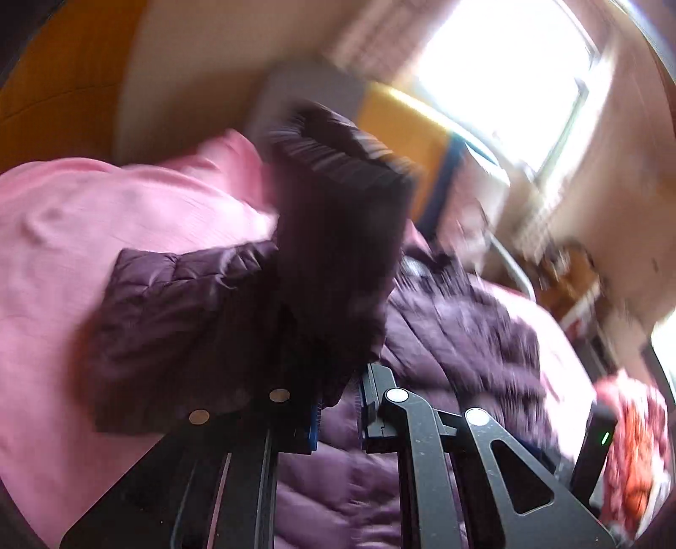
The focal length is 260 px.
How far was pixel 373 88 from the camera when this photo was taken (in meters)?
0.79

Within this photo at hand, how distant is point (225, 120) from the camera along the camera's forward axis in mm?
924

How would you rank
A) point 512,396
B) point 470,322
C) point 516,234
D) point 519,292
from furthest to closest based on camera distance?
point 516,234
point 519,292
point 470,322
point 512,396

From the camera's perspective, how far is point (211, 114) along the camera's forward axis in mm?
895

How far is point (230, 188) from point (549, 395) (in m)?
0.95

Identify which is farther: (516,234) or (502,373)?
(516,234)

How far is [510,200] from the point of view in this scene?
1420 mm

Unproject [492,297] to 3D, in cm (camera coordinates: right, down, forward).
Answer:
(29.4, 2.7, 43.9)

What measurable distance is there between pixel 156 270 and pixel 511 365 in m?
0.46

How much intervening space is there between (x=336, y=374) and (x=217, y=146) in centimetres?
79.8

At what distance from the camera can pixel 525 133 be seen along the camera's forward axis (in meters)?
1.19

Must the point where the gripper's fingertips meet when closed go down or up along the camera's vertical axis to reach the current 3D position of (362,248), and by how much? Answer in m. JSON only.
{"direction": "up", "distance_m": 0.044}

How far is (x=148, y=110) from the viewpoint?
2.613 ft

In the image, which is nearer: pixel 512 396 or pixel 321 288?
pixel 321 288

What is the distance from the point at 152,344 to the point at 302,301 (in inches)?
5.41

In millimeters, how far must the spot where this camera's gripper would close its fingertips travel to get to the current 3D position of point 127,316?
164

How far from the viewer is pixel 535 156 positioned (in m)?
1.28

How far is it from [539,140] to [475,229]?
1134mm

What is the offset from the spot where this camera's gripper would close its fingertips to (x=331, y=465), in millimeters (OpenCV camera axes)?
(-5, 97, 27)

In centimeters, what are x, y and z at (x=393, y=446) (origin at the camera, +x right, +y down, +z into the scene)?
(1.6, 4.8, 6.5)

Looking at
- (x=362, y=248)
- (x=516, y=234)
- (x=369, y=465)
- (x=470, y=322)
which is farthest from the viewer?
(x=516, y=234)

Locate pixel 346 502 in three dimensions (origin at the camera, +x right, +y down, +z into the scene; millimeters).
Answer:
(6, 155, 137)

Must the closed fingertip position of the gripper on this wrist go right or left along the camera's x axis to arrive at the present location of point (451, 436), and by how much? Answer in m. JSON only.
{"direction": "right", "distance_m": 0.033}

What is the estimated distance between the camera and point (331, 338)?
8.9 cm

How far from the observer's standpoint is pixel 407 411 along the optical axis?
0.217ft

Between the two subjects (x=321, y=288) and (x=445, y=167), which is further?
(x=445, y=167)

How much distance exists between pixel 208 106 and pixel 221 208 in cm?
92.2
